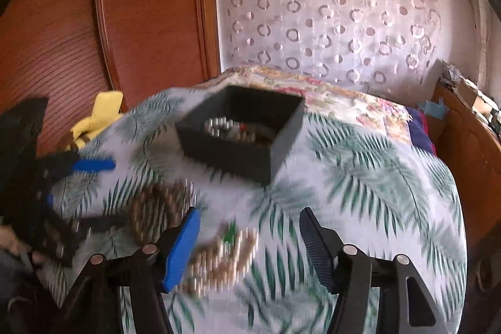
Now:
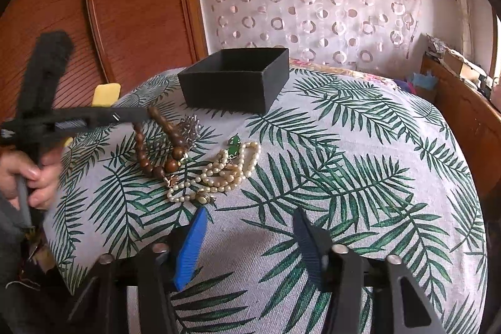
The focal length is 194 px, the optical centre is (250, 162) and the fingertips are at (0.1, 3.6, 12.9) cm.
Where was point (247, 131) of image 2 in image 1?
[247, 212]
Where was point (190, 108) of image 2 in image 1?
[187, 160]
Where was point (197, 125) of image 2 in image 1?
[193, 196]
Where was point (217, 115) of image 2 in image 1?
[216, 178]
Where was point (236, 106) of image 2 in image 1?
[238, 172]
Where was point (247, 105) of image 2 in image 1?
[250, 174]
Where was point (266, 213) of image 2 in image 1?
[255, 319]
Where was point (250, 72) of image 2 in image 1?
[258, 142]
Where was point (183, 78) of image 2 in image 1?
[183, 133]
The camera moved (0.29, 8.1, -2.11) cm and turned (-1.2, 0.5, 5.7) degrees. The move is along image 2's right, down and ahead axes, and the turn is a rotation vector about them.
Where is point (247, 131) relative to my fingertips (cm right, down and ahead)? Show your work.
Same point in image 1: (247, 212)
Lens distortion: small
Without the rotation = (247, 212) rotated by (1.2, -0.5, -5.7) degrees = (250, 208)
Parallax in y = 208 - 131 = 77 px
Pixels from centre = 208 - 162 = 46 px
Depth = (focal length × move down - pixels from centre × move ahead) / parallax = (194 × 8.1 - 46 × (-2.11)) / 77 = (1571.4 - (-97.06)) / 77 = 1668.46 / 77 = 21.7 cm
Right of the camera = (x - centre x) × depth / focal length = (247 - 250) × 21.7 / 194 = -0.3 cm
Down from the camera = (y - centre y) × depth / focal length = (131 - 162) × 21.7 / 194 = -3.5 cm
From the fingertips = (right, down, depth) - fingertips = (-0.3, -3.5, 21.7) - (0.1, 3.6, 12.9) = (-0.4, -7.1, 8.8) cm
Is that point where the fingertips would close? no
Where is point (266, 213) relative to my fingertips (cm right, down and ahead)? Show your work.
Same point in image 1: (255, 319)
Lens distortion: too large to triangulate
Depth ≈ 14.0 cm
Right of the camera = (x - centre x) × depth / focal length = (266 - 250) × 14.0 / 194 = 1.2 cm
Down from the camera = (y - centre y) × depth / focal length = (213 - 162) × 14.0 / 194 = 3.7 cm
From the fingertips = (right, down, depth) - fingertips = (1.2, 3.7, 14.0) - (0.1, 3.6, 12.9) = (1.1, 0.1, 1.1) cm
Is that point where the fingertips would close? maybe
